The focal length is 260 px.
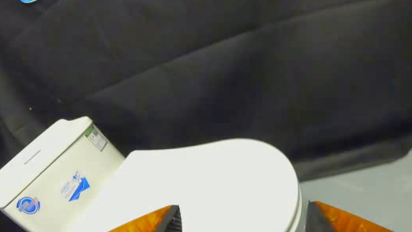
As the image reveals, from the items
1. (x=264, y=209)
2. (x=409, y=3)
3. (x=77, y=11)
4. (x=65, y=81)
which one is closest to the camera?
(x=264, y=209)

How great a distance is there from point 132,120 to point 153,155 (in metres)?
0.318

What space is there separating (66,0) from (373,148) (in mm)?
1086

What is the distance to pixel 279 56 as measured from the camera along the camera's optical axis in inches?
24.09

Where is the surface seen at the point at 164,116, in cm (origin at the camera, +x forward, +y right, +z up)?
(80.4, -13.0, -0.2)

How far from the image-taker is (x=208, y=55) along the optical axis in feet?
2.167

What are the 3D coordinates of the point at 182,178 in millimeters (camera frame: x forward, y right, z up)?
(455, -46, -130)

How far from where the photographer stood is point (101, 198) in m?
0.521

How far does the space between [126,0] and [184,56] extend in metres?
0.249

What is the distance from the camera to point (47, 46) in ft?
2.563

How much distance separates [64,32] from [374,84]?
0.966m

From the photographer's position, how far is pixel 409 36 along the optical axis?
480mm

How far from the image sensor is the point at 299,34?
1.862 ft

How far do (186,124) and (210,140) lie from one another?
9.6 cm

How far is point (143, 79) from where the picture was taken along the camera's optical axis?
752 mm

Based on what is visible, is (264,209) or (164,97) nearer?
(264,209)

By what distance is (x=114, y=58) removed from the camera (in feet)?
2.419

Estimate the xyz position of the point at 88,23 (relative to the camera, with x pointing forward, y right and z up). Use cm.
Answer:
(69.4, -37.2, 31.6)

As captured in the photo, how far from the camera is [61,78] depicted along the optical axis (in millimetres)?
841

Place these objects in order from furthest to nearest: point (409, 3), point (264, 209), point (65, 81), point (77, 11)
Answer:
point (65, 81)
point (77, 11)
point (409, 3)
point (264, 209)

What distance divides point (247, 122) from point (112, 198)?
17.24 inches

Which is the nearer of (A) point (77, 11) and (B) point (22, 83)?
(A) point (77, 11)

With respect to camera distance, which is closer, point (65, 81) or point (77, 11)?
point (77, 11)
